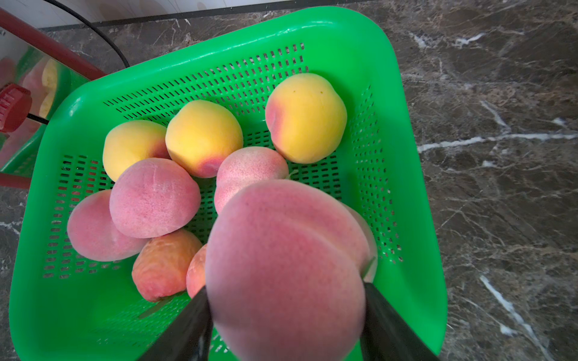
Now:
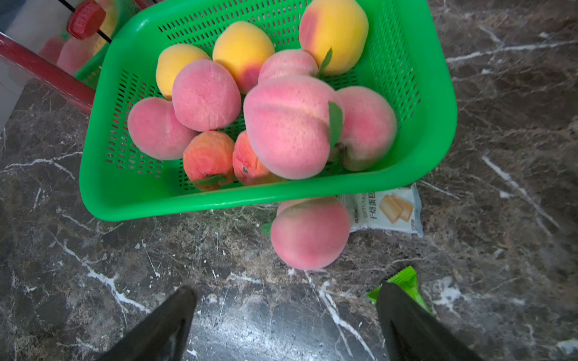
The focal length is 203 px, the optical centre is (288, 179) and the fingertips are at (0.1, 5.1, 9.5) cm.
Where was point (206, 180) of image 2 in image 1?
[159, 302]
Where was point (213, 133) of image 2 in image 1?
[165, 242]
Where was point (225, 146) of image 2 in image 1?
[179, 261]
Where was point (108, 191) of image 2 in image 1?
[43, 325]
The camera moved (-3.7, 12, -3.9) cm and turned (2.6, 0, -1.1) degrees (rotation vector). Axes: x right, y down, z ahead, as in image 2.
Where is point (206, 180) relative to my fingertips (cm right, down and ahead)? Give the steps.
Same point in image 1: (159, 302)
Lens distortion: small
Corrected for the turn = (159, 302) rotated by (-2.6, 0, 1.1) degrees = (153, 312)
Disparity in y = 312 − 180 = 132 px
Pixels from centre = 312 − 179 = 133 px
Depth = (focal length × move down − pixels from centre × move ahead) ÷ disparity = (203 × 12 − 133 × (-3.9)) ÷ 132 = (2436 − (-518.7)) ÷ 132 = 2954.7 ÷ 132 = 22.4 cm
Right of the camera = (x − centre x) × depth ÷ focal length = (206 − 288) × 22.4 ÷ 203 = -9.0 cm
Down from the camera = (y − centre y) × depth ÷ focal length = (180 − 179) × 22.4 ÷ 203 = 0.1 cm
From the fingertips = (right, down, depth) − fingertips = (-9.0, 0.1, 22.4) − (0.1, 5.1, 9.5) = (-9.1, -5.0, 12.9) cm
Between the fingers? no
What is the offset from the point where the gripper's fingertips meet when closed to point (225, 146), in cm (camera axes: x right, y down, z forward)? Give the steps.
Same point in image 1: (179, 261)
Lens distortion: small
Corrected for the turn = (179, 261) rotated by (-2.6, 0, 1.1) degrees = (175, 270)
Disparity in y = 270 − 146 = 124 px
Pixels from centre = 270 − 179 = 91 px
Depth = (focal length × move down − pixels from centre × move ahead) ÷ disparity = (203 × 12 − 91 × (-3.9)) ÷ 124 = (2436 − (-354.9)) ÷ 124 = 2790.9 ÷ 124 = 22.5 cm
Right of the camera ≈ -7.0 cm
Down from the camera ≈ -3.4 cm
From the fingertips = (right, down, depth) − fingertips = (-7.0, -3.4, 22.5) − (0.1, 5.1, 9.5) = (-7.1, -8.5, 13.0) cm
Between the fingers? no
